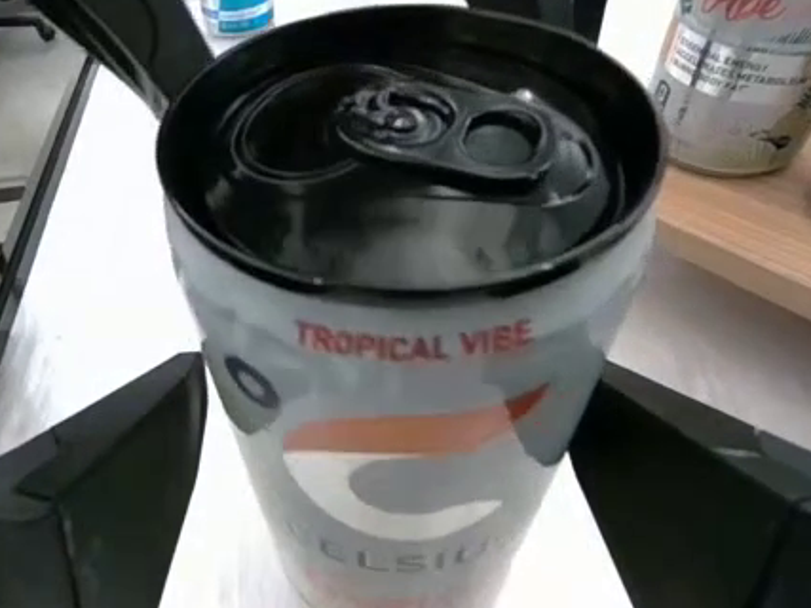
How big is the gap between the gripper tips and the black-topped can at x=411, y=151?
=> 50 millimetres
